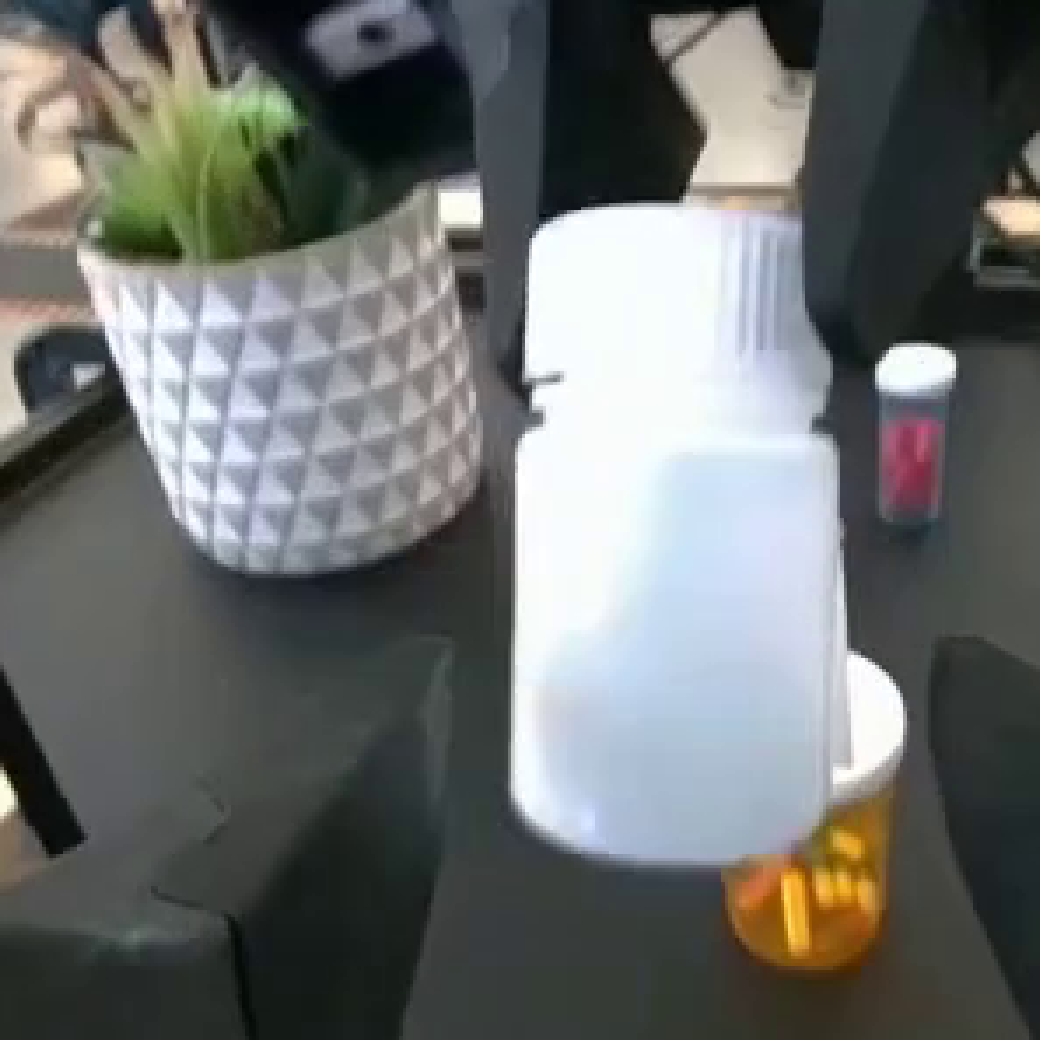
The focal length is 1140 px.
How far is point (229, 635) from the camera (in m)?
0.408
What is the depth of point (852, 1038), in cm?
25.8
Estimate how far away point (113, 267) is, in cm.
37.7
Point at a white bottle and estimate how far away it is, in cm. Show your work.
Pixel: (677, 639)
Opposite edges: (679, 208), (679, 863)
Apparent size = 863 - 208 = 655 px
Real size ≈ 6.3 cm
Depth = focal length · real size / apparent size = 1140 · 6.3 / 655 = 11.0 cm
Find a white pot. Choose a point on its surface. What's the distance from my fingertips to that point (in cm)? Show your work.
Where the fingertips would meet: at (696, 684), depth ≈ 11.0 cm
White pot: at (288, 351), depth ≈ 38.1 cm
Forward = object depth - fingertip depth = 38.1 - 11.0 = 27.1 cm
Right of the fingertips ≈ -11.2 cm
Down from the fingertips ≈ -6.4 cm
Total distance = √(forward² + right² + down²) = √(27.1² + (-11.2)² + (-6.4)²) = 30.0 cm
